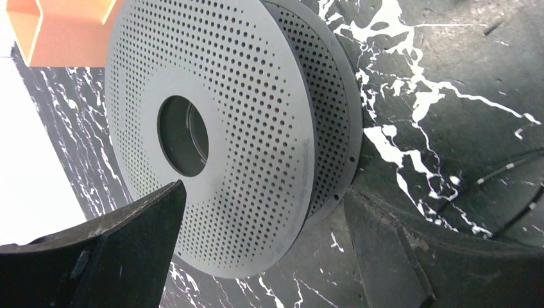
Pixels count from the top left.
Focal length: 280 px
(1) My fingers vs the grey perforated plastic spool @ (204, 51): how far apart, left to right (cm)? Answer in JSON. Count right as positive.
Solution: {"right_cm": -3.1}
(2) What's the forward offset of the grey perforated plastic spool @ (204, 51) from the fingertips along the tool axis (cm)? Answer in JSON.
Solution: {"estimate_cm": 5.7}
